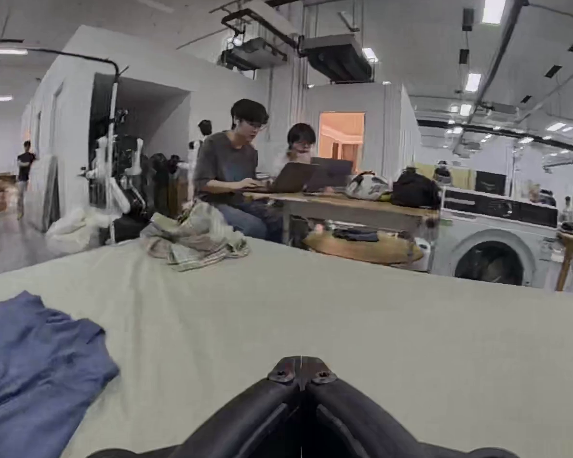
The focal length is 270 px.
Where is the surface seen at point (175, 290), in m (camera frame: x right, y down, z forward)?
(-0.248, 0.135, 0.571)

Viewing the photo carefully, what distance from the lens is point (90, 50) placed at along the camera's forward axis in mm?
2686

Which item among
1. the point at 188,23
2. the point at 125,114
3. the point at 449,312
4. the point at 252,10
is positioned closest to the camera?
the point at 449,312

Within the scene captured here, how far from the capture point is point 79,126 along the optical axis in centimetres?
284.1

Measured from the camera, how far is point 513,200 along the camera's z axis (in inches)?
34.99

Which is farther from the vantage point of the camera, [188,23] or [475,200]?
[188,23]

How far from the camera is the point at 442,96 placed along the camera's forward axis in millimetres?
6292

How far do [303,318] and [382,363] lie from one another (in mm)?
180

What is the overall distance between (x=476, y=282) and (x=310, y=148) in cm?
148.8

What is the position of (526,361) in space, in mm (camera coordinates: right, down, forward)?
(421, 231, 317)

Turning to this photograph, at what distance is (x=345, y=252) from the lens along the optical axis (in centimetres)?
148.6

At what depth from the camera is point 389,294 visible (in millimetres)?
637

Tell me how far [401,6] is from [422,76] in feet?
8.105

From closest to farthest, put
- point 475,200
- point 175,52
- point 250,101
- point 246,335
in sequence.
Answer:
point 246,335 < point 475,200 < point 250,101 < point 175,52

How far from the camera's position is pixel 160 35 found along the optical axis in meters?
4.171

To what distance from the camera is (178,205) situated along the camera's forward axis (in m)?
4.461

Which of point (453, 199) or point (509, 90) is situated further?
point (509, 90)

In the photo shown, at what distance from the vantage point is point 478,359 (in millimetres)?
352

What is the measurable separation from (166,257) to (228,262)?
0.608 feet

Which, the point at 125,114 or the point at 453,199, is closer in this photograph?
the point at 453,199

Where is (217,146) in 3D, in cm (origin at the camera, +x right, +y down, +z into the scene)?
(-43.2, -51.4, 162.2)

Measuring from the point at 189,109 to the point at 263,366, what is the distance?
5.014m

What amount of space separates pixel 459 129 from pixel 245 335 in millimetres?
8203
